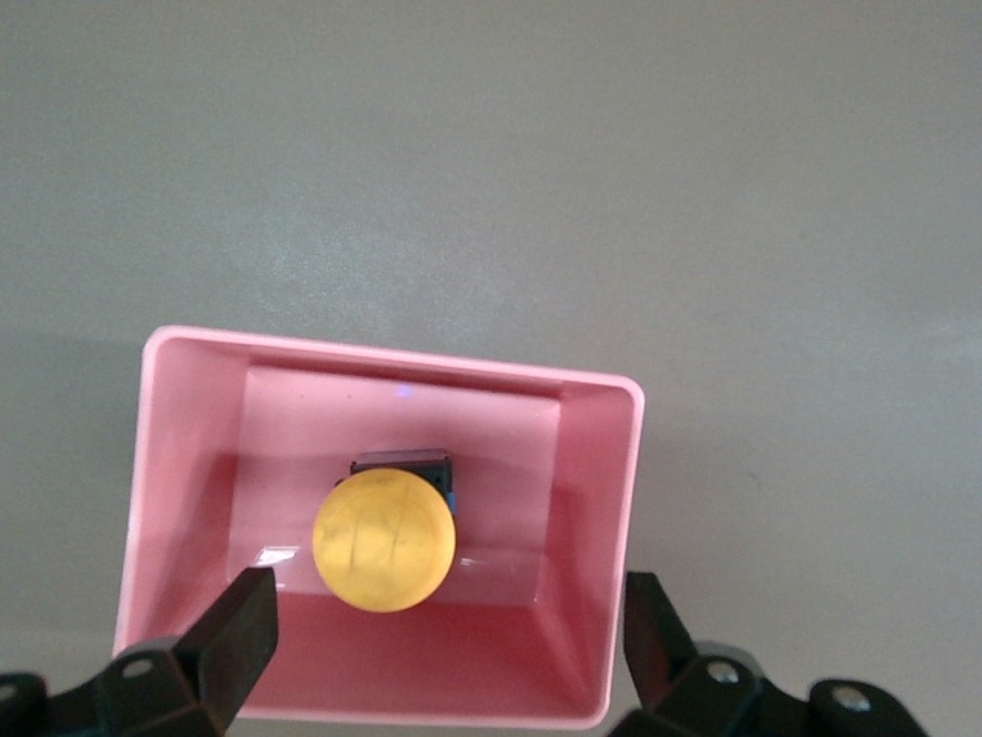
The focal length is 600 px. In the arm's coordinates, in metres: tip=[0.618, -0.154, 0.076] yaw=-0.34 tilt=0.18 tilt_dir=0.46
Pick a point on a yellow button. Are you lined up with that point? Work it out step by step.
Yellow button: pixel (384, 525)
Going straight down, the gripper lands at: (442, 520)
Offset right in the image ≈ -0.018 m
Offset up in the image ≈ 0.018 m
Image right, in the arm's axes = (cos(yaw), sin(yaw)) = (cos(-0.34), sin(-0.34)) = (0.943, -0.333)
Image up, in the arm's axes = (-sin(yaw), cos(yaw)) = (0.333, 0.943)
Move = offset right * image right + offset up * image up = -0.018 * (0.943, -0.333) + 0.018 * (0.333, 0.943) = (-0.011, 0.023) m
Target = tip + move = (0.618, -0.154) + (-0.011, 0.023) = (0.607, -0.131) m
Length of the move = sqrt((-0.011)^2 + 0.023^2) = 0.025 m
Lined up (within 0.02 m)? 0.025 >= 0.02, so no
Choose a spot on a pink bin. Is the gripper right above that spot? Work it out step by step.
Pink bin: pixel (253, 421)
Going straight down, the gripper lands at: (442, 520)
Offset right in the image ≈ -0.072 m
Offset up in the image ≈ 0.042 m
Image right, in the arm's axes = (cos(yaw), sin(yaw)) = (cos(-0.34), sin(-0.34)) = (0.943, -0.333)
Image up, in the arm's axes = (-sin(yaw), cos(yaw)) = (0.333, 0.943)
Move = offset right * image right + offset up * image up = -0.072 * (0.943, -0.333) + 0.042 * (0.333, 0.943) = (-0.054, 0.064) m
Target = tip + move = (0.618, -0.154) + (-0.054, 0.064) = (0.564, -0.090) m
Length of the move = sqrt((-0.054)^2 + 0.064^2) = 0.084 m
Lined up (within 0.02 m)? 0.084 >= 0.02, so no
